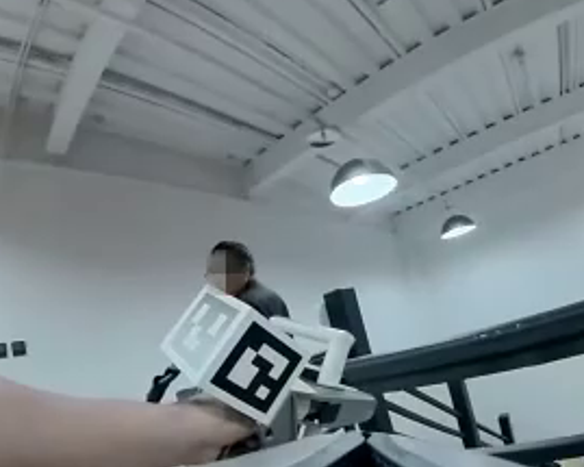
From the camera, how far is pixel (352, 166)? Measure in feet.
Depth: 7.4 feet.
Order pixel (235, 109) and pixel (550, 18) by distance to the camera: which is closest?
Pretty sure it's pixel (550, 18).
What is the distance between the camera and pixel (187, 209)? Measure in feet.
That's 10.0 feet.
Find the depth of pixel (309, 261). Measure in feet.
Its depth is about 13.0 feet.
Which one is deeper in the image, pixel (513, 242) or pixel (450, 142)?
Pixel (513, 242) sits farther back.
